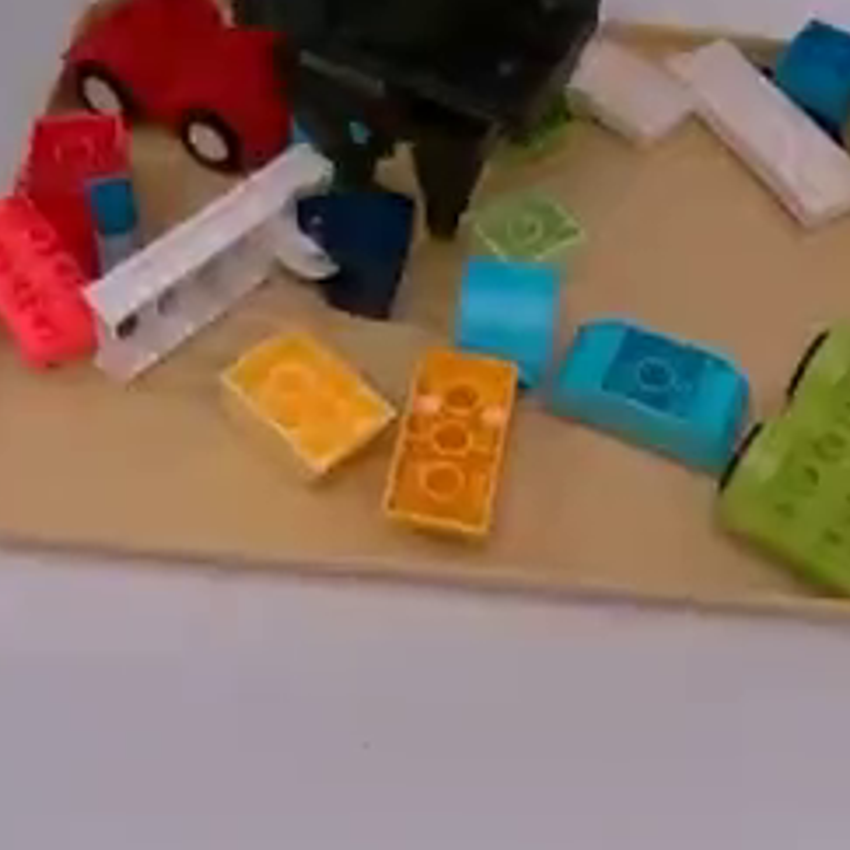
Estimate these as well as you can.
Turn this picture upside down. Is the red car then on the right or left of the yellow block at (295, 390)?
right
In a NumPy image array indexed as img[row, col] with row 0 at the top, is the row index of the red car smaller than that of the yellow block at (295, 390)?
yes
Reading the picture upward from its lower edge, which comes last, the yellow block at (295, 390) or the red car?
the red car
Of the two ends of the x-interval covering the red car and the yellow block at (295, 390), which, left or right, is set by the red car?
left
